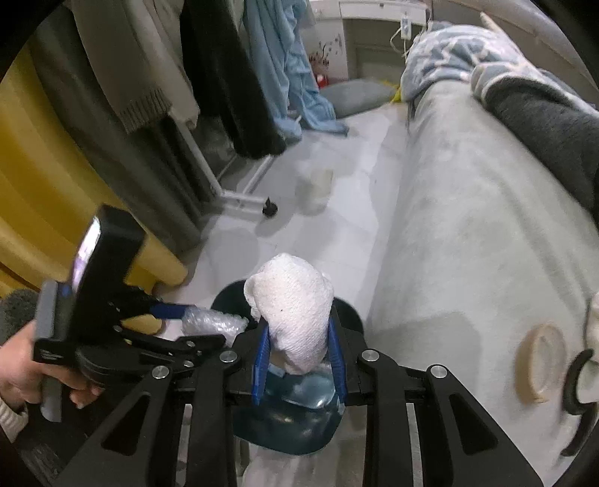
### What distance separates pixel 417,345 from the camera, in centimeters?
13.7

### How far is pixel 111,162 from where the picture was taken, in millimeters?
372

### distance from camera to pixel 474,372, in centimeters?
9.7

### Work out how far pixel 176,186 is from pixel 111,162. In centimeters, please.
28.1

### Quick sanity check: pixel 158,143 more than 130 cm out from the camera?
No

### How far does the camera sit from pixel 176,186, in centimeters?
65.1

